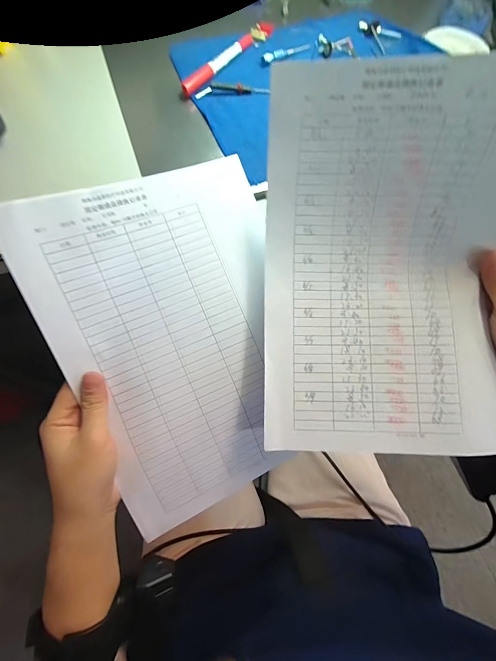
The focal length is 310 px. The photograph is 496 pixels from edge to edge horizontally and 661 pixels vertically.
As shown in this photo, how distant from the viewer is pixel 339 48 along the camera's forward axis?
41.3 cm

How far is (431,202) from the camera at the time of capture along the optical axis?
0.25 m

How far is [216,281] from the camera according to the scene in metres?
0.28

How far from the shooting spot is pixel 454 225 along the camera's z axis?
25.5cm

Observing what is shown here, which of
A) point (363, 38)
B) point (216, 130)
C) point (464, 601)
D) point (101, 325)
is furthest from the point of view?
point (464, 601)

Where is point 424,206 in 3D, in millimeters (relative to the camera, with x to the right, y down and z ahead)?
(143, -100, 251)

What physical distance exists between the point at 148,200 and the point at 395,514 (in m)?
0.48

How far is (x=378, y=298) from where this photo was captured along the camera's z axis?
0.868ft

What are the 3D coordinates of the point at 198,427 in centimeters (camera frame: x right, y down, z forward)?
(-4.4, 8.5, 27.4)

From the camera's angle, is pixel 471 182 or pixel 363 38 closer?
pixel 471 182

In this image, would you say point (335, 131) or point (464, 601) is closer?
point (335, 131)

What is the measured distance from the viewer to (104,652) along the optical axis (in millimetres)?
235

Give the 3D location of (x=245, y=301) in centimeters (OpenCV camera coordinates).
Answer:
(-0.2, -2.6, 28.3)

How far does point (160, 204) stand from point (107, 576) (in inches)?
12.21

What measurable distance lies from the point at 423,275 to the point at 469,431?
0.13 metres

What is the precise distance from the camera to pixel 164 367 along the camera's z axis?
270mm

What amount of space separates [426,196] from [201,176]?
7.53 inches

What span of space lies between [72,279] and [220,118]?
0.819ft

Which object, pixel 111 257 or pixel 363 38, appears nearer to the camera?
pixel 111 257

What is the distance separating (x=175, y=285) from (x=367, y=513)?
1.229ft

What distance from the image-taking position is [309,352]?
0.26 m

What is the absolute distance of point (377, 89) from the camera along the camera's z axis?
217 millimetres

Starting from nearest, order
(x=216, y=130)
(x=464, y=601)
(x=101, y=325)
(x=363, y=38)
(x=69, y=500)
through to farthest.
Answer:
(x=69, y=500) → (x=101, y=325) → (x=216, y=130) → (x=363, y=38) → (x=464, y=601)
